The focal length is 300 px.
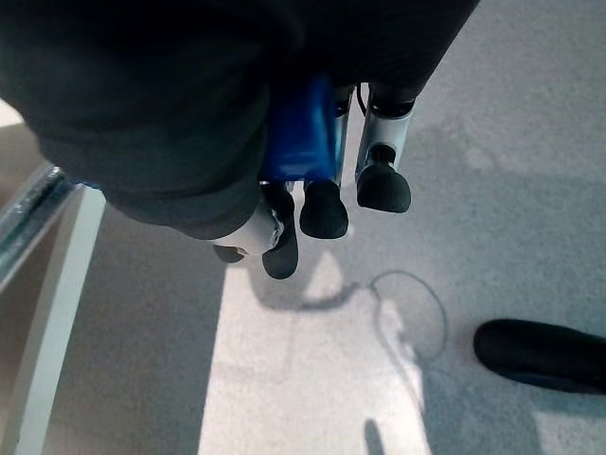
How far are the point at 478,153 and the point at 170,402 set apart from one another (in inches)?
23.44

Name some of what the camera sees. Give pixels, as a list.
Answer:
- blue grip (303,133)

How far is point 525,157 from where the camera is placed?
0.411 metres

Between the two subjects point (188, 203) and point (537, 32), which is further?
point (537, 32)

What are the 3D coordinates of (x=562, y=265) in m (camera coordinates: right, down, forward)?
(0.336, 0.030, 0.364)

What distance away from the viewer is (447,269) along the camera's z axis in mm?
402

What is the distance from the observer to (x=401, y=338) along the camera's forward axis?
0.396 metres

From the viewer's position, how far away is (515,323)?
356 millimetres

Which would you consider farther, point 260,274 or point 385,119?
point 260,274

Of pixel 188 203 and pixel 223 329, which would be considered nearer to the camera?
pixel 188 203

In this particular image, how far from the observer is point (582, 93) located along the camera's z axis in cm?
41.0

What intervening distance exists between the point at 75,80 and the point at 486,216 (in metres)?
0.471

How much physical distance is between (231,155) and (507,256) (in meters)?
0.439

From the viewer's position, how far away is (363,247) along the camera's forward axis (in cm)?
44.5

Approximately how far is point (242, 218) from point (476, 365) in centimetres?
40.2

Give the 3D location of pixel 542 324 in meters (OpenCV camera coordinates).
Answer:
(0.296, 0.097, 0.347)

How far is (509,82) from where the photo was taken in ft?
1.456

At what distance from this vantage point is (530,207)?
393mm
